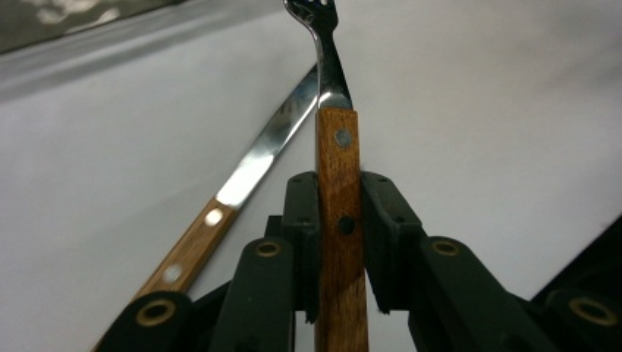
(1) Would you say the fork seen at [335, 156] or the spot at pixel [500, 198] is farther from the camera?
a) the spot at pixel [500, 198] b) the fork seen at [335, 156]
Solution: a
(2) Between the knife seen at [242, 192] and the fork seen at [335, 156], how far is it?
a) 143 mm b) 77 mm
Solution: b
(3) Does the camera see the spot at pixel [575, 270] from a shorter distance than the knife seen at [242, 192]?
a) Yes b) No
Solution: b
